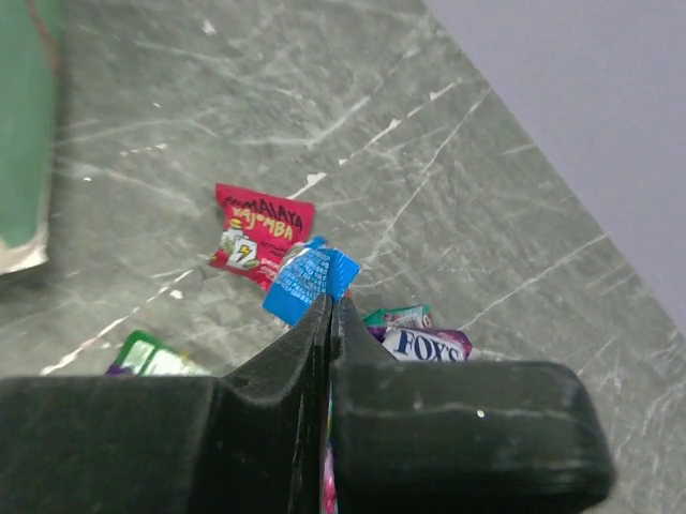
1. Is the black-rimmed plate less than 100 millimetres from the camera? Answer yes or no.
No black-rimmed plate in this image.
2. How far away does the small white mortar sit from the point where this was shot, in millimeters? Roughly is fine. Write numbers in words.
Not visible.
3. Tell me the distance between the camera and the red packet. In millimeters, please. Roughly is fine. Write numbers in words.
Three hundred thirty-nine millimetres.
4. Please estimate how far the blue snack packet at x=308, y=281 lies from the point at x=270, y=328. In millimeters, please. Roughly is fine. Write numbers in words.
One hundred ninety-eight millimetres.
